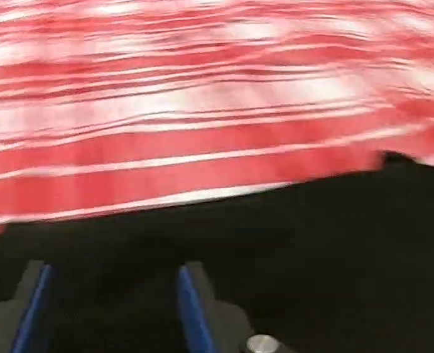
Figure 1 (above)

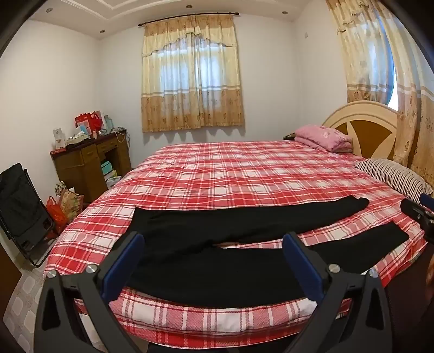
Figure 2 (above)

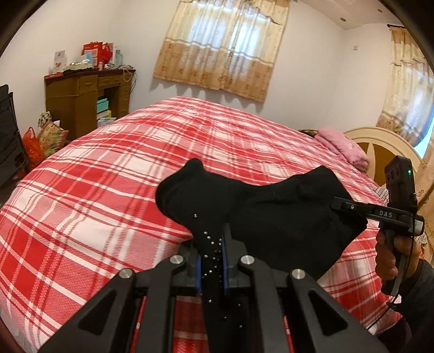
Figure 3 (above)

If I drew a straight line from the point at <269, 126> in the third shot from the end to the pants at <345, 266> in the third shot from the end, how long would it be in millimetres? 147
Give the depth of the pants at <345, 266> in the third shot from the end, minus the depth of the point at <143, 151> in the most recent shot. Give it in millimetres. -129
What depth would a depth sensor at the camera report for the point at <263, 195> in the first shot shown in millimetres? 209
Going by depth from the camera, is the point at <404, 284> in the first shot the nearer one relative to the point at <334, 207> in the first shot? Yes.
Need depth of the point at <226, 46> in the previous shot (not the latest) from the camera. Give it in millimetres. 1794
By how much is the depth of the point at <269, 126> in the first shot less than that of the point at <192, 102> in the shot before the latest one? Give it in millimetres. 1833
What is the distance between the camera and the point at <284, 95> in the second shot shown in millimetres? 2122
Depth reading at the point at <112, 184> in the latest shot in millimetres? 211
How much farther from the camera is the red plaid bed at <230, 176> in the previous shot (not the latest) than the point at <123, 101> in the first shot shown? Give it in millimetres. 474
